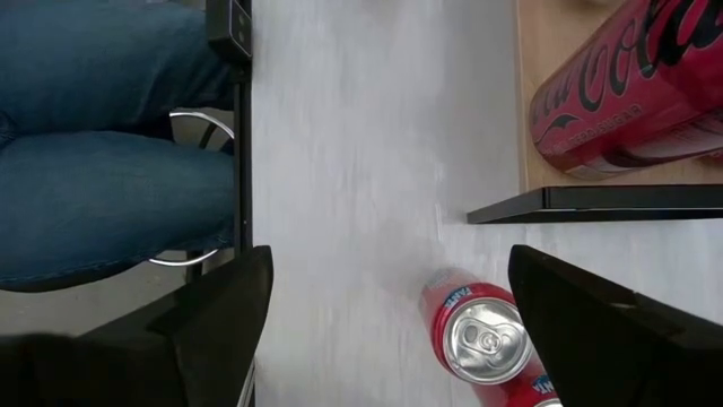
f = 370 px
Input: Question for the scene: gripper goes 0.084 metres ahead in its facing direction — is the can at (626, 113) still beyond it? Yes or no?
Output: no
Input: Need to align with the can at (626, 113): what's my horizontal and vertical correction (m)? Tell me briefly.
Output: That's 0.086 metres to the right and 0.040 metres up.
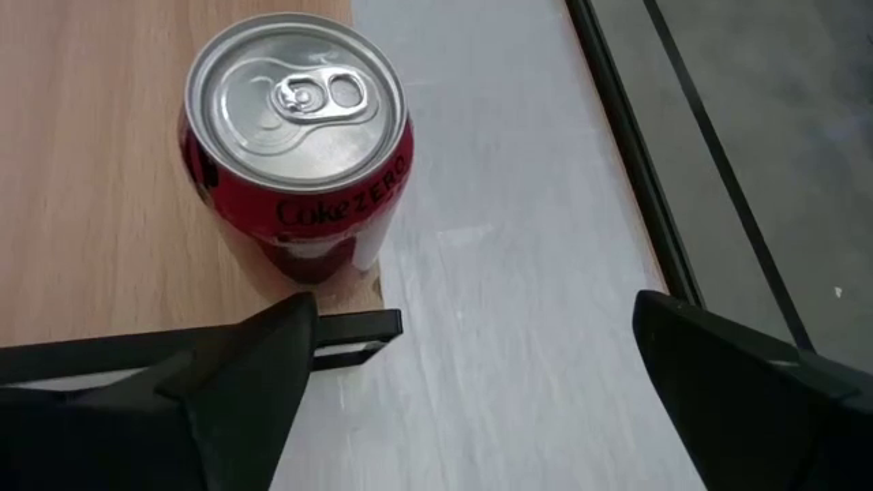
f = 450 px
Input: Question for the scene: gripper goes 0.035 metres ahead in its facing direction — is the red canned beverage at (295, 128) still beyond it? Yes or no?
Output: no
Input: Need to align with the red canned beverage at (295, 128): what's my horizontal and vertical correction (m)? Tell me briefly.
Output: That's 0.046 metres to the left and 0.044 metres up.
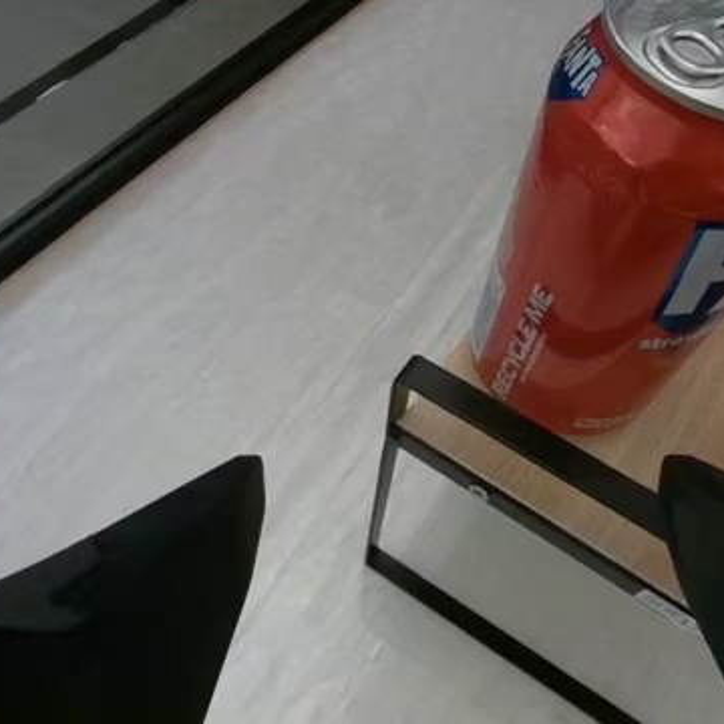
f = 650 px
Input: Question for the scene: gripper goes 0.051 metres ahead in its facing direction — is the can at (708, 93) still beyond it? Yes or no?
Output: no
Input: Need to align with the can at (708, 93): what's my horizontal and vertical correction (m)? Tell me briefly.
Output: That's 0.047 metres to the right and 0.062 metres up.
